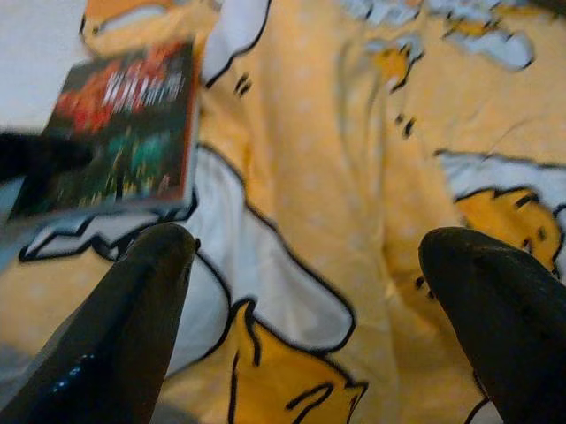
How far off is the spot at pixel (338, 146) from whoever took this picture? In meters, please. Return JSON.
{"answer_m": 0.264}

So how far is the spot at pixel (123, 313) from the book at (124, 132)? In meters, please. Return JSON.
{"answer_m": 0.280}

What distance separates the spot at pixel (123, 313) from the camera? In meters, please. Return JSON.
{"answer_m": 0.062}

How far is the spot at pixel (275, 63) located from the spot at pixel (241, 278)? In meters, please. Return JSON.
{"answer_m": 0.169}

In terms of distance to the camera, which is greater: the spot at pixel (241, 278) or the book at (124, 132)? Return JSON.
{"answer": "book at (124, 132)"}

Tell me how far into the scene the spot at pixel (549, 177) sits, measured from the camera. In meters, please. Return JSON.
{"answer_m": 0.337}

